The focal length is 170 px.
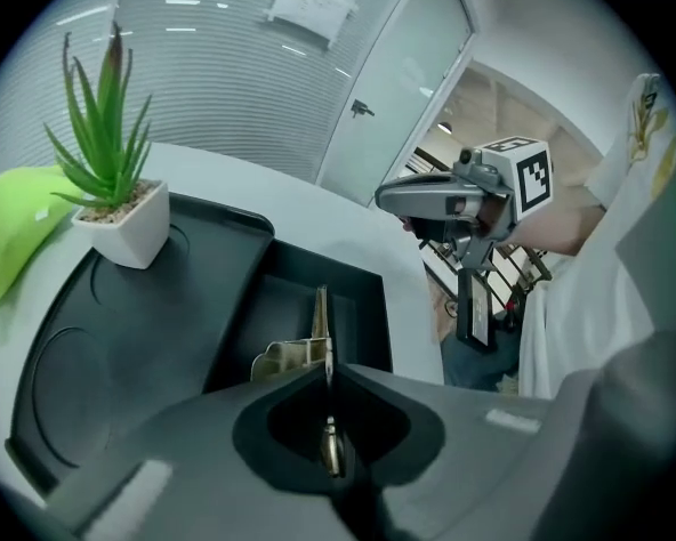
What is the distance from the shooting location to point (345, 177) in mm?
1280

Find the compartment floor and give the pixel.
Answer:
(282, 309)

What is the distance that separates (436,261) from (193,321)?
2597 mm

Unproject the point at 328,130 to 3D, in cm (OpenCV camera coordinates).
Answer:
(-4.7, -80.4, 83.8)

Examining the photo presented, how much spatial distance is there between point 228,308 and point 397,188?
18.3cm

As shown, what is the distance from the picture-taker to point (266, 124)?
0.616m

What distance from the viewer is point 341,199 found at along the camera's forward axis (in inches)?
15.43

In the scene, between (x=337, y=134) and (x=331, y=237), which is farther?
(x=337, y=134)

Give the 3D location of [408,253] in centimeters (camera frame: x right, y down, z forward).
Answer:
(15.2, -3.7, 36.1)

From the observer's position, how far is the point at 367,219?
37.7cm

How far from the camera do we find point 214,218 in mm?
130

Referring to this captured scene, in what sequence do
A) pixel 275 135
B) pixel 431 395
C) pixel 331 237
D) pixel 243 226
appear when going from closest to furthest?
pixel 431 395 → pixel 243 226 → pixel 331 237 → pixel 275 135

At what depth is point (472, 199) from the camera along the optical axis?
5.70 inches

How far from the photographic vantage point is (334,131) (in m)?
0.856

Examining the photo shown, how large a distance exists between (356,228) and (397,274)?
0.391 ft

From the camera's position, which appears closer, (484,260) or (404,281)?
(484,260)

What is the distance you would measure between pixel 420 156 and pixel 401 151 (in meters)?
0.262

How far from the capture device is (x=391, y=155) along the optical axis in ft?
4.582
